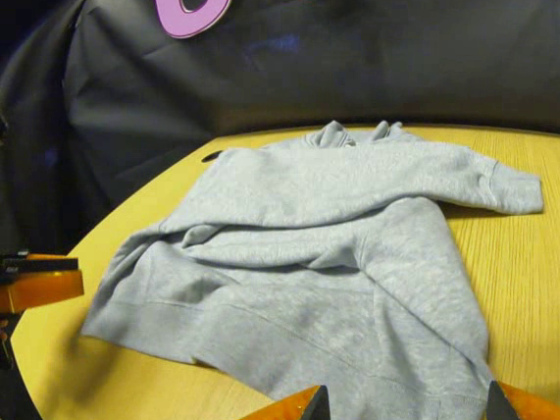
The garment seen at column 330, row 292 has a depth from the camera of 23.2 centimeters.
Of the spot at pixel column 180, row 147 and the spot at pixel column 291, row 250, the one with the larger depth is the spot at pixel column 180, row 147.
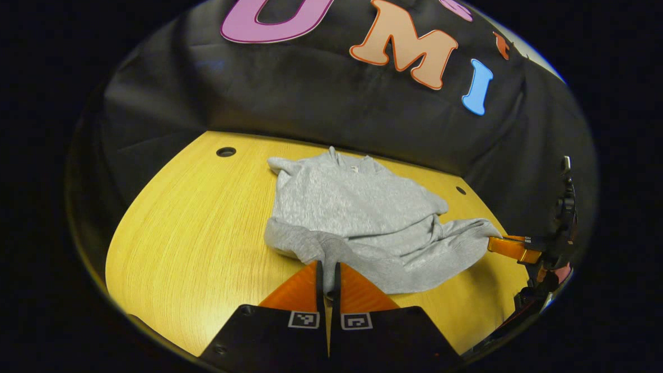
The spot at pixel column 200, row 100 has a depth from the camera of 36.0 centimeters.
Of the black cloth wall seen at column 309, row 97 and the yellow wood-grain table seen at column 197, row 237, the one with the larger depth is the black cloth wall.
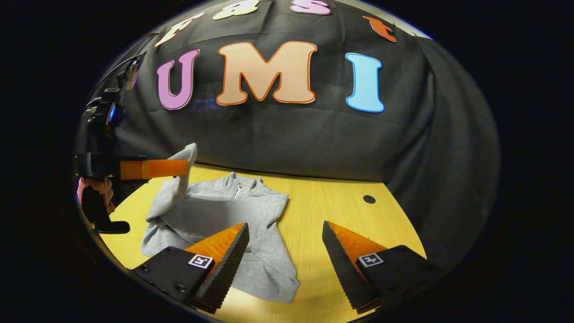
The grey garment seen at column 233, row 215 has a depth from the camera of 35.7 centimeters.
Of the spot at pixel column 323, row 146 and the worktop seen at column 341, row 210, the one with the larger depth is the spot at pixel column 323, row 146.
